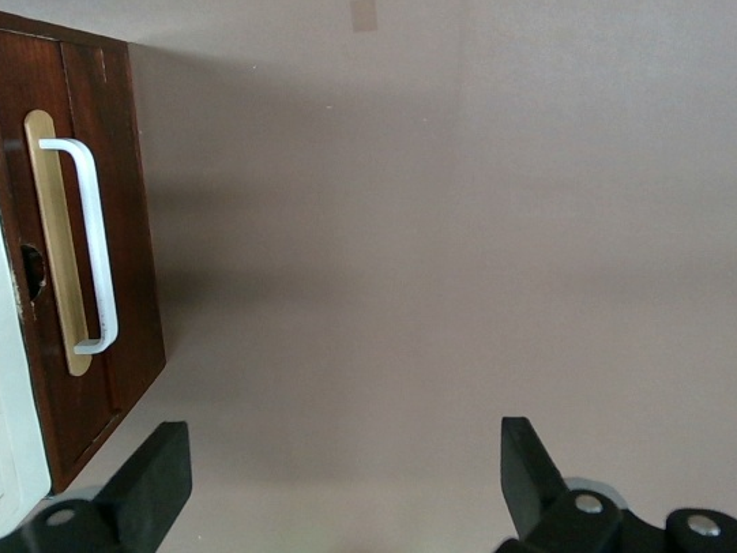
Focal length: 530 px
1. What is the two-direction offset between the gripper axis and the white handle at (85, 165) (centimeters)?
Left: 20.3 cm, then up: 6.4 cm.
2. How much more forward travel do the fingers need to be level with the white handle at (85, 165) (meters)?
0.236 m.
